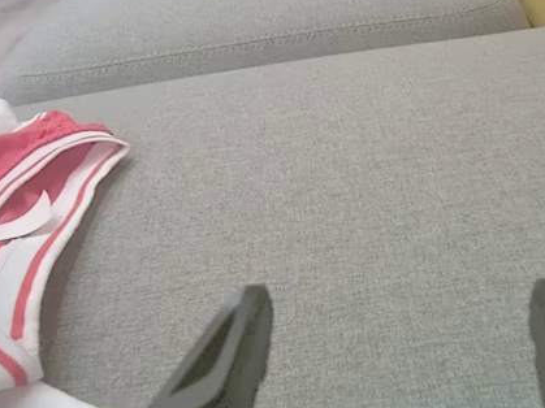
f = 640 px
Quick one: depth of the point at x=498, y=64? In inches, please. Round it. Looks like 15 in.
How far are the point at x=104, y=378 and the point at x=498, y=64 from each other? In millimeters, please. About 287 mm, straight-line.
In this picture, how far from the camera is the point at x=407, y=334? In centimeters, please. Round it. Its depth is about 20 cm.
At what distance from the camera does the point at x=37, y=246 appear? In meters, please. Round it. It's 0.26 m away.
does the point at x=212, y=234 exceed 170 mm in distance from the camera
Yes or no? Yes
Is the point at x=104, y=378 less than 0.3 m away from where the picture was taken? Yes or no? Yes
